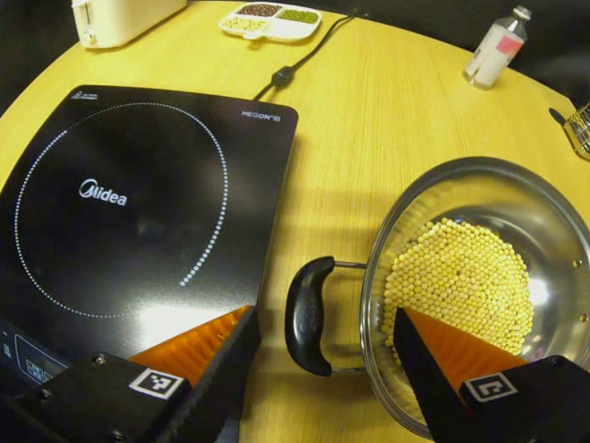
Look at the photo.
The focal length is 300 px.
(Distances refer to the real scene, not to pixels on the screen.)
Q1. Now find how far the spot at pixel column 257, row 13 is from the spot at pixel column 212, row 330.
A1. 519 mm

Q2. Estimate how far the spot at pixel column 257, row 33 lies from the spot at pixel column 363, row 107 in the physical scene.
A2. 219 mm

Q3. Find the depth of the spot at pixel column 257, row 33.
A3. 345 mm

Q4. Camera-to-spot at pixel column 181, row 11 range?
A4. 398 mm

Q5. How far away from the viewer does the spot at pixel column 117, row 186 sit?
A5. 181 mm

